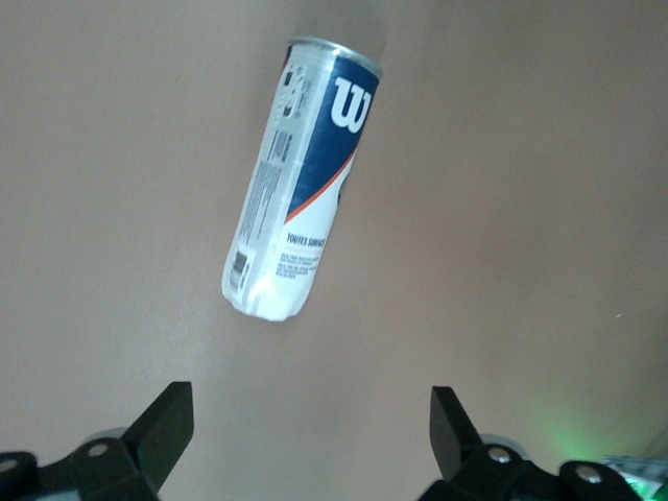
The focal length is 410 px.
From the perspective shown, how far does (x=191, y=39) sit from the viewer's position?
0.324m

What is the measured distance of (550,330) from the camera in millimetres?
467

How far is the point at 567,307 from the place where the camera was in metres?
0.462

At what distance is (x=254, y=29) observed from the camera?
33.0 centimetres

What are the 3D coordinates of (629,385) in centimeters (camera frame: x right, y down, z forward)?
(37.5, 16.7, 51.4)

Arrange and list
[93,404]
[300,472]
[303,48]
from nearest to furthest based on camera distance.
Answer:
[303,48], [93,404], [300,472]

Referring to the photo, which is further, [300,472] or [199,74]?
[300,472]

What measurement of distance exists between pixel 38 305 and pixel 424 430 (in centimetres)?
42.0

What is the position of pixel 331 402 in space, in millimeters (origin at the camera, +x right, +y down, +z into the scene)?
(-6, 161, 441)

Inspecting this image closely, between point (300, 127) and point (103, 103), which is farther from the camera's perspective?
point (103, 103)

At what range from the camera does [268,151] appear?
0.303 meters

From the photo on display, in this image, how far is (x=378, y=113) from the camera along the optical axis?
1.203ft

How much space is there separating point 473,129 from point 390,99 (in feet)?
0.285

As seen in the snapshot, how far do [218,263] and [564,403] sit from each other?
1.479 ft

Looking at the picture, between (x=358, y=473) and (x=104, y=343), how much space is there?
12.39 inches

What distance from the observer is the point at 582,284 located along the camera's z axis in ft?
1.502

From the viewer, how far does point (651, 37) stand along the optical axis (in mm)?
393

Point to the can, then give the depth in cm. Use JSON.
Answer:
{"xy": [297, 181], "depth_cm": 29.8}
